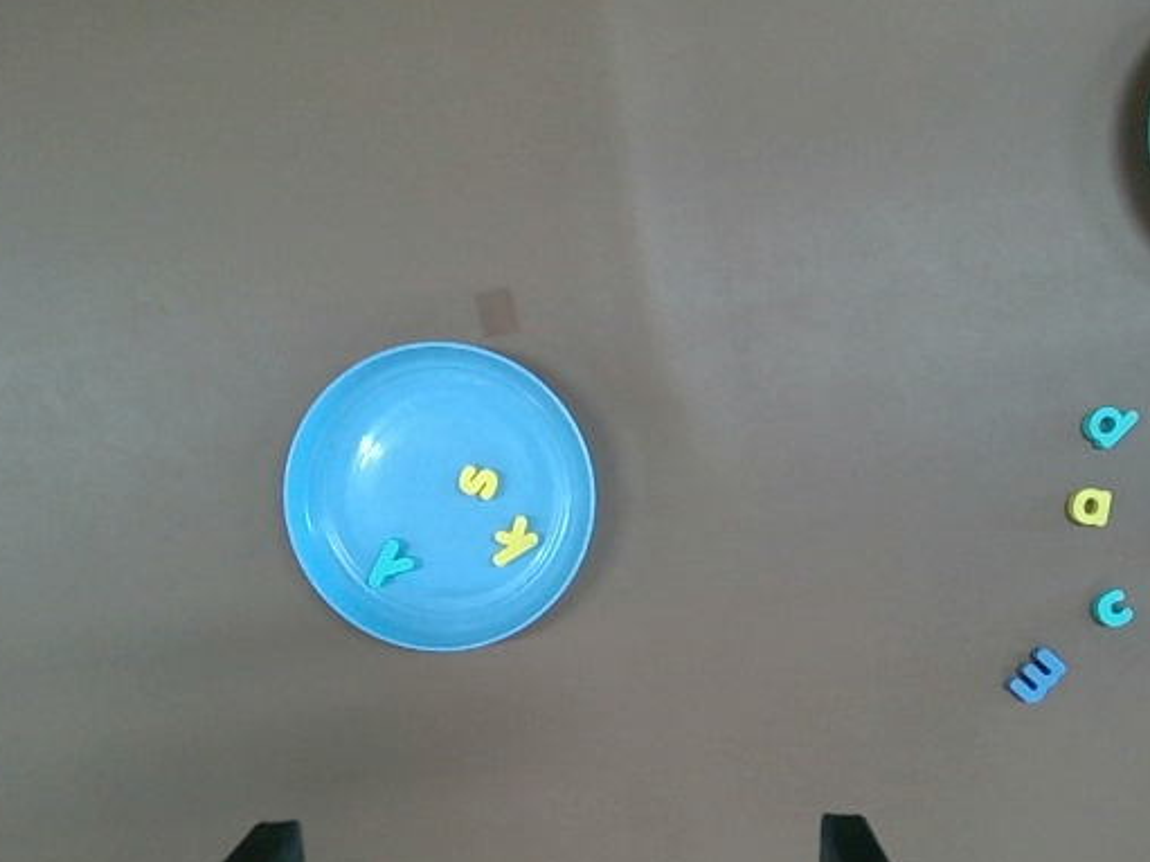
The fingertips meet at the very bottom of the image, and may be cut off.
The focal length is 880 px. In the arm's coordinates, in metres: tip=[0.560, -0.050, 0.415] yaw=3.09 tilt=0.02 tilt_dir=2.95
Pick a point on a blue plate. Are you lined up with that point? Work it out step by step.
Blue plate: pixel (379, 453)
Spot straight below the gripper: (596, 541)
Gap right in the image ≈ -0.140 m
Gap up in the image ≈ 0.062 m
Image right, in the arm's axes = (cos(yaw), sin(yaw)) = (cos(3.09), sin(3.09)) = (-0.999, 0.052)
Image up, in the arm's axes = (-sin(yaw), cos(yaw)) = (-0.052, -0.999)
Move = gap right × image right + gap up × image up = -0.140 × (-0.999, 0.052) + 0.062 × (-0.052, -0.999) = (0.137, -0.069) m
New position = tip + move = (0.560, -0.050) + (0.137, -0.069) = (0.697, -0.119) m
Length of the move = √(0.137² + (-0.069)²) = 0.153 m
Lined up (within 0.02 m)? 0.153 ≥ 0.02, so no
